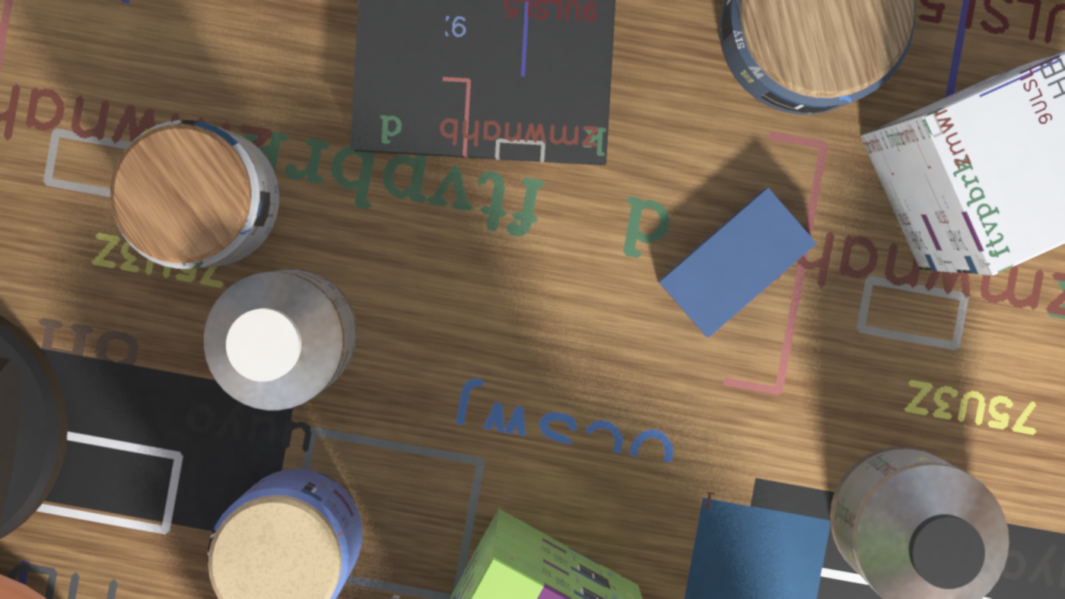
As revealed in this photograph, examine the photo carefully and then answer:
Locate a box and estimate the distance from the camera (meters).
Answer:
[980,171], 1.087 meters

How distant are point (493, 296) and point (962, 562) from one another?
0.271 meters

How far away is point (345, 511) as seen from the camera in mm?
1236

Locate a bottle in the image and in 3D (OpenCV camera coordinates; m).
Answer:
[919, 527], at (0.161, 0.095, 1.152)

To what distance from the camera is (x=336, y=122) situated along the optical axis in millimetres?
1291

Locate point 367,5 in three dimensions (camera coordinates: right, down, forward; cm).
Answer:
(-7.5, -13.4, 125.8)

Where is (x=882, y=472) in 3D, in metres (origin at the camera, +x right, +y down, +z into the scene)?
(0.154, 0.076, 1.216)

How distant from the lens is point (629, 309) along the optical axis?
1.293 m

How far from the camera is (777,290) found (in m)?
1.293

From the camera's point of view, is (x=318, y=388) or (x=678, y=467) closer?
(x=318, y=388)

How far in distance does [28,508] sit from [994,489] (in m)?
0.449

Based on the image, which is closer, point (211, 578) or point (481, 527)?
point (211, 578)

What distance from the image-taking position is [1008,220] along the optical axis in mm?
1088

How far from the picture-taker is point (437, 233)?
50.89 inches

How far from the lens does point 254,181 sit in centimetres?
119.0

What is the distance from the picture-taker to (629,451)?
129.5 centimetres

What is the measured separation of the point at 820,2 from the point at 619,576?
0.948 ft

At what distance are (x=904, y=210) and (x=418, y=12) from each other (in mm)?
239
